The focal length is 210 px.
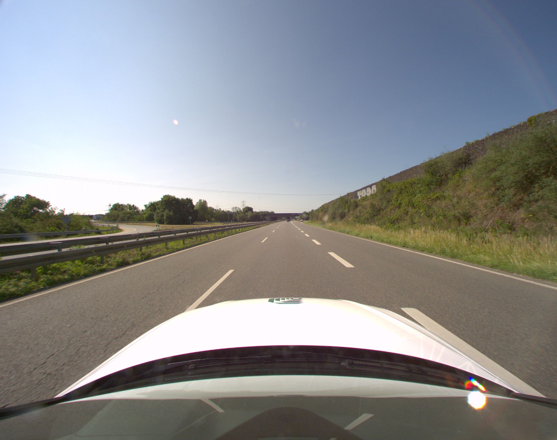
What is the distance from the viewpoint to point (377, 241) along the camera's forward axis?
1388 centimetres

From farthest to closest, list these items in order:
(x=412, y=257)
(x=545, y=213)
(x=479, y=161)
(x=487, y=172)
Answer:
1. (x=479, y=161)
2. (x=487, y=172)
3. (x=545, y=213)
4. (x=412, y=257)

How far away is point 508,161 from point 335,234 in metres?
12.4

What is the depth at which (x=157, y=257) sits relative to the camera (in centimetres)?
867

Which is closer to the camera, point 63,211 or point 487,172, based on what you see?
point 487,172

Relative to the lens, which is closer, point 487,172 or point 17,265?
point 17,265

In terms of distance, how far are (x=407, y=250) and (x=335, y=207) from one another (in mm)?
36410

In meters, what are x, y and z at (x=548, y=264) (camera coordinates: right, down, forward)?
(6.93, 1.18, 5.44)

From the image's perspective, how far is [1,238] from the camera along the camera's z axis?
69.4 feet

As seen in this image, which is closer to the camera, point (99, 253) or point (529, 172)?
point (99, 253)

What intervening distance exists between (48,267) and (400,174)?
3145cm

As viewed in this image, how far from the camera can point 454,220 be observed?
12932 millimetres

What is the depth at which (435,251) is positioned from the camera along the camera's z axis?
8.90 metres

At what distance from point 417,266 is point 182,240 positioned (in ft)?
47.4

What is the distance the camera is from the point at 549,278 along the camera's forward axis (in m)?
4.99

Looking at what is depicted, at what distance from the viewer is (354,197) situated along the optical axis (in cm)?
4501

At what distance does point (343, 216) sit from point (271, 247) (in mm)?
31108

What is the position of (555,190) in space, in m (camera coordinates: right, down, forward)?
(10.29, -1.04, 7.86)

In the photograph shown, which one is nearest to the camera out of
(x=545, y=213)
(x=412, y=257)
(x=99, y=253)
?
(x=99, y=253)

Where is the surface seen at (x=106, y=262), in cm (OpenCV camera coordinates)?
(-647, 157, 766)

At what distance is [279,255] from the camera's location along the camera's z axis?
29.0 ft

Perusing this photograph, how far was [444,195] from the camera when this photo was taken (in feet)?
51.9

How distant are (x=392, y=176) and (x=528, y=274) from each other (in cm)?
2634
